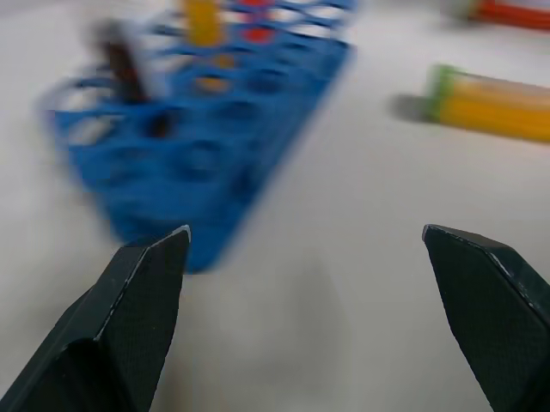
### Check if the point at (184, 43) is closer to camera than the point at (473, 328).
no

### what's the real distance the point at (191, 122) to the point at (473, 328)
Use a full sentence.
In the real scene, the point at (191, 122) and the point at (473, 328) are separated by 149mm, point to point.

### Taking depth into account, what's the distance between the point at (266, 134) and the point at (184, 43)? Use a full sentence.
The Euclidean distance from the point at (266, 134) to the point at (184, 43) measures 97mm.

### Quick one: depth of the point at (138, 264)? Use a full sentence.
From the lens, the point at (138, 264) is about 69mm away.

